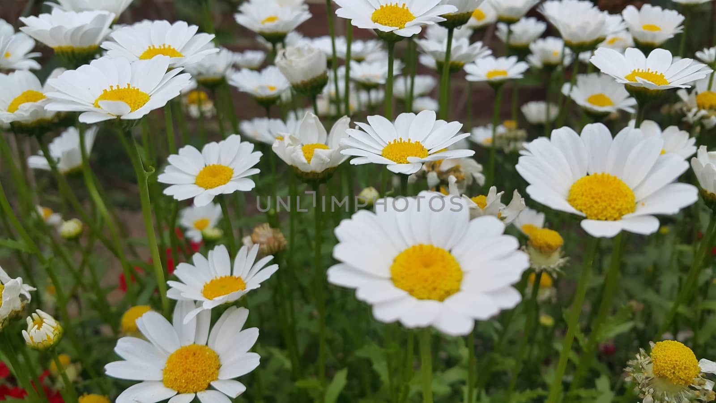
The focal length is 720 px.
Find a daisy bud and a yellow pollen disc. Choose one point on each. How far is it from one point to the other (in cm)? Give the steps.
Daisy bud: pixel (304, 69), depth ≈ 27.7 cm
Yellow pollen disc: pixel (427, 272), depth ≈ 16.8 cm
Gap across the image ≈ 7.6 cm
Depth gap = 27.7 - 16.8 = 10.9 cm
Distance = √(gap across the image² + depth gap²) = √(7.6² + 10.9²) = 13.3 cm
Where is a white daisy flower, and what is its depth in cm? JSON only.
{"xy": [428, 263], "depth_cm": 17.1}
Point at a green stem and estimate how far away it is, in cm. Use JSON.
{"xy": [146, 214], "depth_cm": 21.6}
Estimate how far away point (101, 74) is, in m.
0.217
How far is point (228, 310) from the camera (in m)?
0.220
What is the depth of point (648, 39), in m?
0.297
